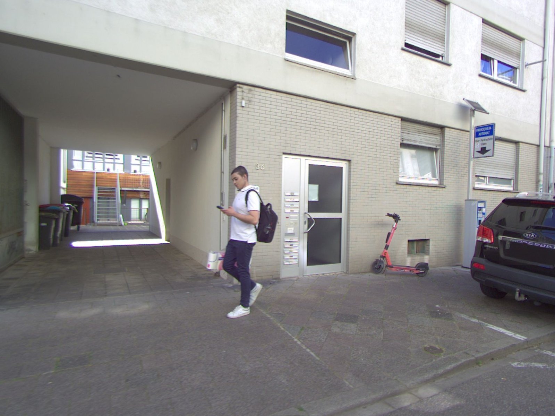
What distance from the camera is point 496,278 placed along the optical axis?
4563 millimetres

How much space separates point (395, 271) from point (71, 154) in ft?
67.4

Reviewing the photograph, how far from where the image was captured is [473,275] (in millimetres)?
4860

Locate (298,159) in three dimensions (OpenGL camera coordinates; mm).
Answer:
(385, 866, -6285)

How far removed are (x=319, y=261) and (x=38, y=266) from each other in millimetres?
5586

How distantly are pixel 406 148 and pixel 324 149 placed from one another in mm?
2693

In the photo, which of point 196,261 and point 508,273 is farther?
point 196,261

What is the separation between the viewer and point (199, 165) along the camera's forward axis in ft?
24.4

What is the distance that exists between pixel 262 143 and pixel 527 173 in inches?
342

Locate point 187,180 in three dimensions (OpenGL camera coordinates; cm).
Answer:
(-215, 64, -836)

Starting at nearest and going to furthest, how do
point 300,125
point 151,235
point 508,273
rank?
point 508,273, point 300,125, point 151,235

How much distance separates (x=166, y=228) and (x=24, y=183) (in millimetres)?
4110

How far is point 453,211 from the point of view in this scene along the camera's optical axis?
8314mm

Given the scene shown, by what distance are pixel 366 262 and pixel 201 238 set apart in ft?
11.4

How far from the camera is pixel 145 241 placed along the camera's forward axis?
10.6 metres

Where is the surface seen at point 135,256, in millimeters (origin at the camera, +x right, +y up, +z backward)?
(-3262, -1080, -8065)

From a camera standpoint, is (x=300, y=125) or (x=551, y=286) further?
(x=300, y=125)

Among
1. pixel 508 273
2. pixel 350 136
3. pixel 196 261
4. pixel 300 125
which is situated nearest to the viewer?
pixel 508 273

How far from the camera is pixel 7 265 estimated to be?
678cm

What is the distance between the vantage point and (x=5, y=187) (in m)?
6.73

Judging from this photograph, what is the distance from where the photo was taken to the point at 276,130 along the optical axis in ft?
19.5

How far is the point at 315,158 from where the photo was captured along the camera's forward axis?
643 centimetres

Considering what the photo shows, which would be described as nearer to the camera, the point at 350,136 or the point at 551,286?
the point at 551,286
